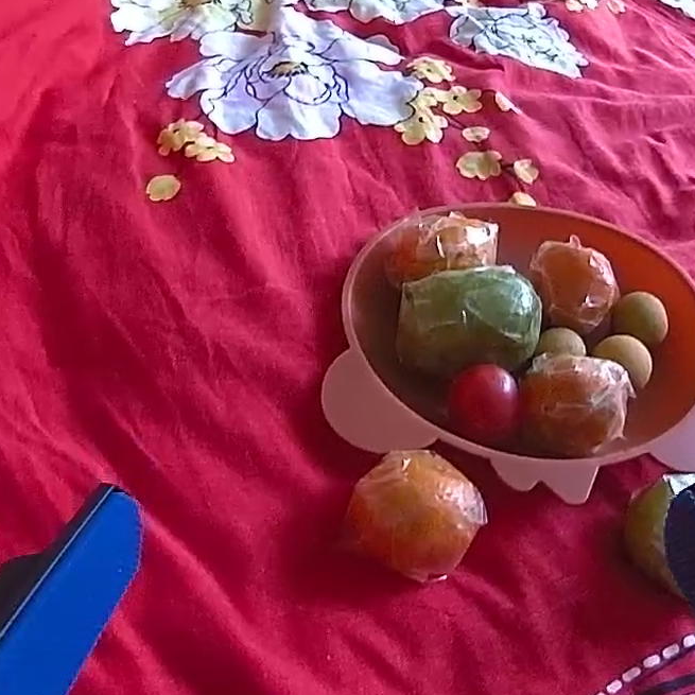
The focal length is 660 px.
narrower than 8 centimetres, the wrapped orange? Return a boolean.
true
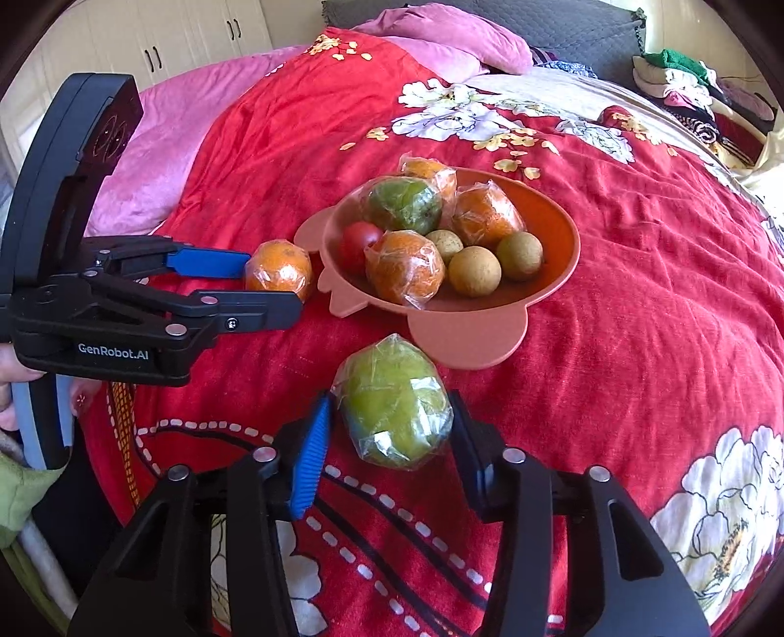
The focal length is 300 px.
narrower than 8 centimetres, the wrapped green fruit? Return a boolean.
true
